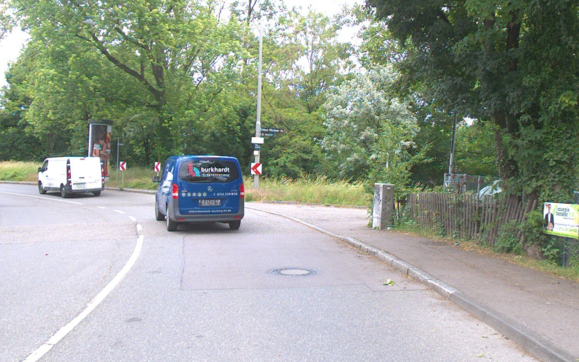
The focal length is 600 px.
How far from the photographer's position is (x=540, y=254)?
9.90 m

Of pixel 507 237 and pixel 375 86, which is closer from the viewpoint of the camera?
pixel 507 237

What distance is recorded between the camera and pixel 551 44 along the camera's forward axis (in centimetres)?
968

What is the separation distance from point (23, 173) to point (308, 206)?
2937 cm

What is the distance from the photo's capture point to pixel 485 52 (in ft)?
34.1

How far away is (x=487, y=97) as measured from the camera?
37.1 feet

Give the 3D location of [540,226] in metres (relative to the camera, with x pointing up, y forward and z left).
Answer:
(-0.73, 9.95, -4.22)

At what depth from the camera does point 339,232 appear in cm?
1414

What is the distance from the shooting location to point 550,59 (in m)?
9.93

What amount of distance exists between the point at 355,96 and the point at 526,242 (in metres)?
20.5

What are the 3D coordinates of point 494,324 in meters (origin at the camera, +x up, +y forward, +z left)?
(-1.34, 5.81, -2.01)

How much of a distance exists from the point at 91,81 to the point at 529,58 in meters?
27.4

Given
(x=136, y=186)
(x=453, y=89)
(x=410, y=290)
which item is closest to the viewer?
(x=410, y=290)

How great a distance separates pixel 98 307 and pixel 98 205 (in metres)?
19.5

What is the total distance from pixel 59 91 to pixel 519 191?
3019cm

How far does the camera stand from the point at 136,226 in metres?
16.6

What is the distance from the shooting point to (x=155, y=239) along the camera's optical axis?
1344cm

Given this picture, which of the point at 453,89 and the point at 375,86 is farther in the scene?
the point at 375,86

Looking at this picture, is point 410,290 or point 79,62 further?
point 79,62

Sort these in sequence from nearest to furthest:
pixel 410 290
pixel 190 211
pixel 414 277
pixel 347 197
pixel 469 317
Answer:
pixel 469 317 → pixel 410 290 → pixel 414 277 → pixel 190 211 → pixel 347 197

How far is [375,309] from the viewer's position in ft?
21.6

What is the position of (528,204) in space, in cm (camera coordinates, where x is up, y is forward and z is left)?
(-39, 1050, -422)

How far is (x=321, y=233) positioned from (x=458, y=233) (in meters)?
3.36
